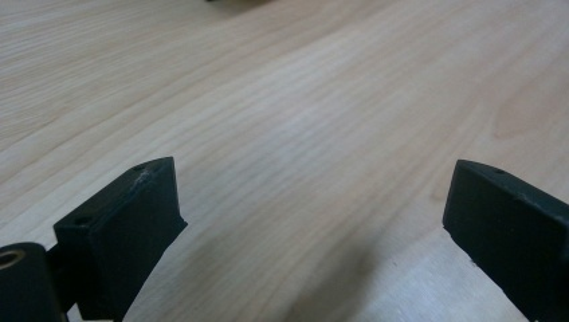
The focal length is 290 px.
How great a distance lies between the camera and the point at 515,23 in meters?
0.208

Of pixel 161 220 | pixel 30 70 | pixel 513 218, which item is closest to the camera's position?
pixel 513 218

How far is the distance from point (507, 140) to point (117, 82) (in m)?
0.204

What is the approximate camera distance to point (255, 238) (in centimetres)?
11.5

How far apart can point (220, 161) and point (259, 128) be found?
0.083ft

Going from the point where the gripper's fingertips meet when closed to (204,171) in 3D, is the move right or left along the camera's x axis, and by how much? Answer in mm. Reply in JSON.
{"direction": "left", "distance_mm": 44}

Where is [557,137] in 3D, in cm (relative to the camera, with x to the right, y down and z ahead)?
(15.0, -1.3, 15.9)

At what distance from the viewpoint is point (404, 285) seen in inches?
4.45

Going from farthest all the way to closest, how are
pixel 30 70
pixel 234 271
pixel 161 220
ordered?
pixel 30 70
pixel 234 271
pixel 161 220

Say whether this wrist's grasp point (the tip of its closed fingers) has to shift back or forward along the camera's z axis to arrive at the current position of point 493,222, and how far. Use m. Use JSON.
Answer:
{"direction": "back", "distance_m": 0.045}

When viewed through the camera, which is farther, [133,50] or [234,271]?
[133,50]

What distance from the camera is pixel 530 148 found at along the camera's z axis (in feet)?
0.504

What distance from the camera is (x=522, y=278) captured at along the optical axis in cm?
6.1

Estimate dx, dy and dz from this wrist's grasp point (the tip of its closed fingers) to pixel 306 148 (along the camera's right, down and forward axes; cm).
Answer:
(0.1, -1.4, 2.4)

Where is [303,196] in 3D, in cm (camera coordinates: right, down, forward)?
(0.8, 1.5, 12.6)

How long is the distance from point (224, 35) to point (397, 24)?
0.113 m

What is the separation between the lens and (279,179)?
0.128 metres

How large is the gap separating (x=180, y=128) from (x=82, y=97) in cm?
5.0

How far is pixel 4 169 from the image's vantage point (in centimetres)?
11.7

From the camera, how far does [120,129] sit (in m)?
0.131

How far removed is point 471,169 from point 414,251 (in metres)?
0.059

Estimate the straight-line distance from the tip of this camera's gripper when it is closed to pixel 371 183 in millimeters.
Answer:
36

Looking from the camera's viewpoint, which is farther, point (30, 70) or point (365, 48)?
point (365, 48)

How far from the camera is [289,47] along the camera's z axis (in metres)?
0.169

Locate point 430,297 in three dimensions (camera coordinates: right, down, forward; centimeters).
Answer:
(5.6, 5.3, 11.2)

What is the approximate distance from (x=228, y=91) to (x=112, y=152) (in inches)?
2.38

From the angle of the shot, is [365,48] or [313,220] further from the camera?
[365,48]
